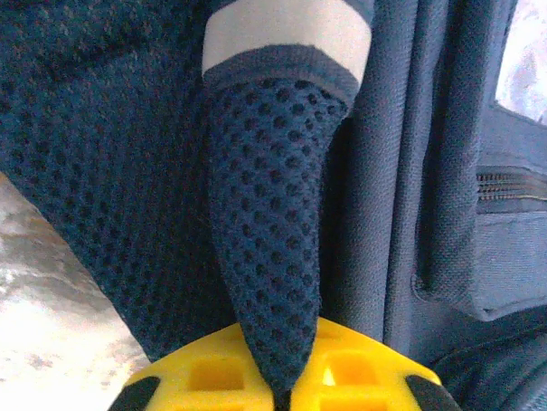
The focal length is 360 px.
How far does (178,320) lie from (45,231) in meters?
0.040

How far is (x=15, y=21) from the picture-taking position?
66mm

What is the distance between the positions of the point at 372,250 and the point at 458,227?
0.024 m

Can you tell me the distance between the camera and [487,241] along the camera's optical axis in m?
0.098

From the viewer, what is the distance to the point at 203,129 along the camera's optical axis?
79mm

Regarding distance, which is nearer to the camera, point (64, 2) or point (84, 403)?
point (64, 2)

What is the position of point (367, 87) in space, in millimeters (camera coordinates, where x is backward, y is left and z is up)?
(-78, -21, 26)

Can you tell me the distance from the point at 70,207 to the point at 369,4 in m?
0.072

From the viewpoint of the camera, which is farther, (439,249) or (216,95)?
(439,249)

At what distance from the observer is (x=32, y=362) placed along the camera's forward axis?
0.091 meters

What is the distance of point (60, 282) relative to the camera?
9.1cm

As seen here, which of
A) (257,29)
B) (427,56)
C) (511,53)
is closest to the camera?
(257,29)

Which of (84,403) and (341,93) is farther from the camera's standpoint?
(84,403)

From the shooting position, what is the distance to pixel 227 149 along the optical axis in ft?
0.198

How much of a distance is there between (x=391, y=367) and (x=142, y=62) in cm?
7.8

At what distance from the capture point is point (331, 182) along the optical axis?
3.35 inches

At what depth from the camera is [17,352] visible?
3.47 inches

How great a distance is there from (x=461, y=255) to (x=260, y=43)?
7.0 centimetres

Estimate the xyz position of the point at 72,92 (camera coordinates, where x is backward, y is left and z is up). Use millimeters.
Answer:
(-72, 41, 23)

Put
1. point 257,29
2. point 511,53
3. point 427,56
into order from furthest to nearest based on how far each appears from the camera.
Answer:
point 511,53
point 427,56
point 257,29

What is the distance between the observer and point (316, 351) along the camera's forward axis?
0.232 feet

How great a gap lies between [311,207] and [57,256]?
0.070 meters

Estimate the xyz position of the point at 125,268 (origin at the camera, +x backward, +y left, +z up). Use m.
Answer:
(-0.084, 0.035, -0.015)
